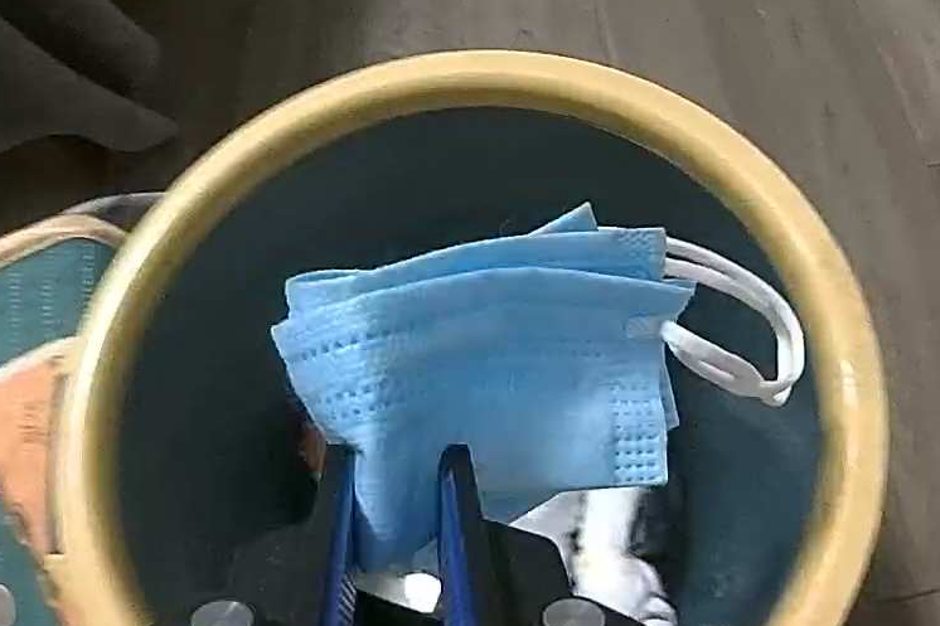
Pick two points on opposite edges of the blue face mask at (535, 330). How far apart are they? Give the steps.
Actual size ≈ 4.3 cm
Edges: (507, 237), (584, 486)
Size in the image = √((584 − 507)² + (486 − 237)²) = 261 px
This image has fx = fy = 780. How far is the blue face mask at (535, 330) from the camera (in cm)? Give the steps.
Depth = focal length × actual size / size in the image = 780 × 4.3 / 261 = 12.9 cm
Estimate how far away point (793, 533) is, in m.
0.199
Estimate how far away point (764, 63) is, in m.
0.557
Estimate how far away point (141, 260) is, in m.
0.266
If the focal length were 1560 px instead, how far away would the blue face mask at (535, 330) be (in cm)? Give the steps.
Depth = focal length × actual size / size in the image = 1560 × 4.3 / 261 = 25.7 cm
